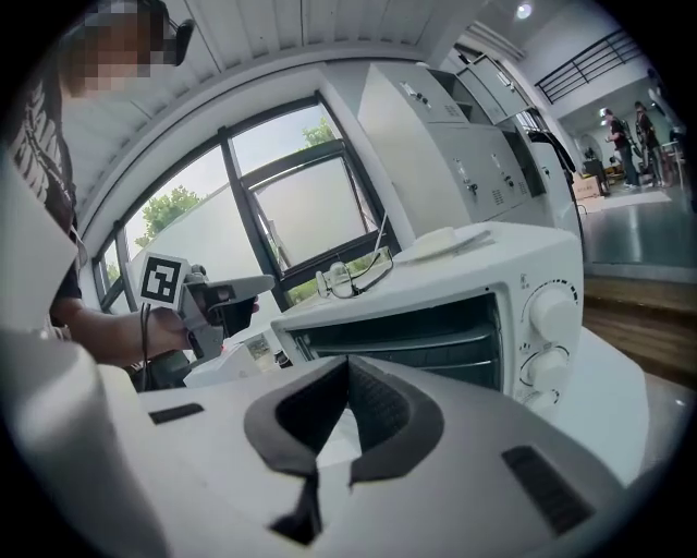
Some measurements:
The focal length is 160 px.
(1) How much is the distance from the point at (349, 298) to the point at (438, 282) in cm? No need to be exact. Reply in plain English.
Solution: Just about 10 cm.
(2) Which one is deeper in the image, the point at (468, 141) or the point at (492, 304)? Reply in plain English.
Solution: The point at (468, 141), I'd say.
(3) Depth to the point at (273, 342), please. In cm, please. No need to be exact. Reply in plain English.
Solution: About 126 cm from the camera.
(4) How much distance separates the camera from the point at (291, 339) in cm? No need to be exact. Reply in plain English.
Solution: I'd say 29 cm.
(5) Which is the closer of the two, the point at (438, 282) or the point at (349, 298)? Reply in plain English.
Solution: Should be the point at (438, 282).
